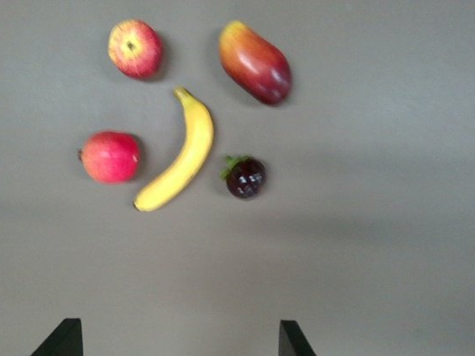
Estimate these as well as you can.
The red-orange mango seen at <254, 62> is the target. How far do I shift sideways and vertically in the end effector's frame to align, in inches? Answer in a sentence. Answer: To center the red-orange mango seen at <254, 62> on the tool axis, the gripper moves 3.0 inches right and 8.9 inches up.
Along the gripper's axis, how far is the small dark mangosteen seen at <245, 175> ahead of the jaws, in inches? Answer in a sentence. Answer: Depth-wise, along the approach, the small dark mangosteen seen at <245, 175> lies in front of the fingers by 12.2 inches.
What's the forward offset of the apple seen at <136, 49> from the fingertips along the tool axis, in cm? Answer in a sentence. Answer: The approach-axis offset between the TCP and the apple seen at <136, 49> is 28.0 centimetres.
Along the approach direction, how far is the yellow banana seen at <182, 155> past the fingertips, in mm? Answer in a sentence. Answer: The fingertips would draw even with the yellow banana seen at <182, 155> after a forward move of 329 millimetres.
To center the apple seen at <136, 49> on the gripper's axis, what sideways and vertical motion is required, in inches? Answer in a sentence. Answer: To center the apple seen at <136, 49> on the tool axis, the gripper moves 2.9 inches left and 9.6 inches up.
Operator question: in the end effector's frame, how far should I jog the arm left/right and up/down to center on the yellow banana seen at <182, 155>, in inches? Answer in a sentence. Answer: The in-plane displacement from the gripper axis to the yellow banana seen at <182, 155> amounts to 0.7 inches left and 4.4 inches up.
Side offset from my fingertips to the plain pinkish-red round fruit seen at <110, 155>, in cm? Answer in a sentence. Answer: Centering the tool tip on the plain pinkish-red round fruit seen at <110, 155> calls for a sideways translation of 11.4 centimetres left.
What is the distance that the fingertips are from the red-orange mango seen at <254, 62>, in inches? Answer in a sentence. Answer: The straight-line distance between the gripper tips and the red-orange mango seen at <254, 62> is 14.5 inches.
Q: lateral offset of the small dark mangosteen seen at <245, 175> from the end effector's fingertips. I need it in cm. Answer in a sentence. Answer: With respect to the gripper tips, the lateral displacement of the small dark mangosteen seen at <245, 175> is 7.1 centimetres right.
